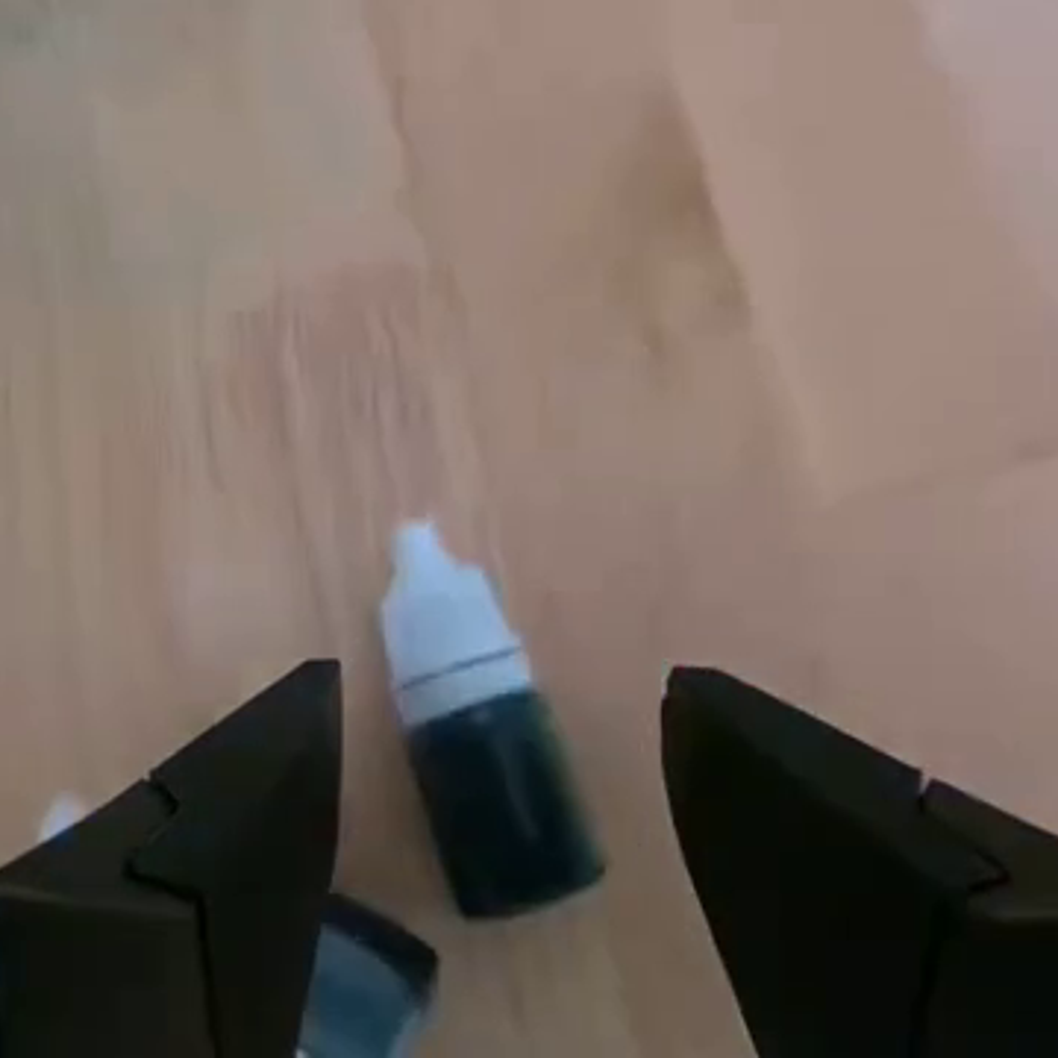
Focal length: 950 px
At its longest, the bottle at <515, 847> measures roughly 5.2 cm.
